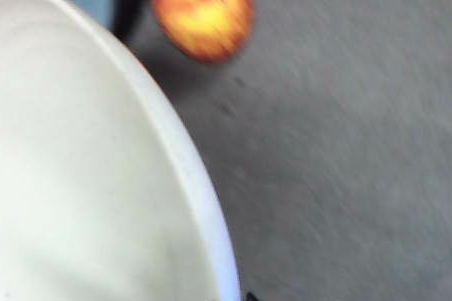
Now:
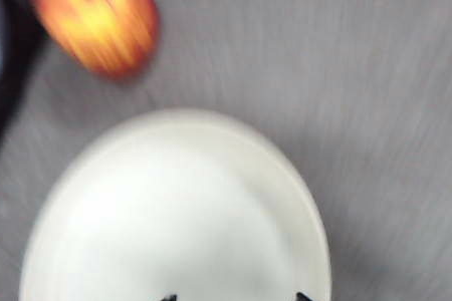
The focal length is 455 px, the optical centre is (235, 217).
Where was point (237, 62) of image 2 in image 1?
[324, 57]
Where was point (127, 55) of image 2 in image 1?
[227, 47]
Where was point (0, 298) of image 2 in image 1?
hidden
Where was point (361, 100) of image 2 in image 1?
[438, 96]
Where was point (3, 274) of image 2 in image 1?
hidden
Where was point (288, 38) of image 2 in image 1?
[373, 38]
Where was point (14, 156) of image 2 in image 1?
hidden
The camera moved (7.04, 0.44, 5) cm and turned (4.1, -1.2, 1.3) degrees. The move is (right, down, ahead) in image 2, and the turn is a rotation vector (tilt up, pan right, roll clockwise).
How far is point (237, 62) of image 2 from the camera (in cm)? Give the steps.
Same point in image 1: (324, 57)
Lens distortion: small
With the camera's turn undone = (324, 57) rotated by (-4.1, 1.2, -1.3) degrees = (329, 90)
Parallax in x = 329 − 237 = 92 px
Pixels from centre = 329 − 235 = 94 px
Depth = (focal length × move right − pixels from centre × move ahead) / parallax = (455 × 7.04 − 94 × 5) / 92 = (3203.2 − 470) / 92 = 2733.2 / 92 = 29.7 cm
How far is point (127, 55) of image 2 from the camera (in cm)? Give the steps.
Same point in image 1: (227, 47)
Lens distortion: small
With the camera's turn undone = (227, 47) rotated by (-4.1, 1.2, -1.3) degrees = (233, 83)
Parallax in x = 233 − 127 = 106 px
Pixels from centre = 233 − 235 = -2 px
Depth = (focal length × move right − pixels from centre × move ahead) / parallax = (455 × 7.04 − (-2) × 5) / 106 = (3203.2 − (-10)) / 106 = 3213.2 / 106 = 30.3 cm
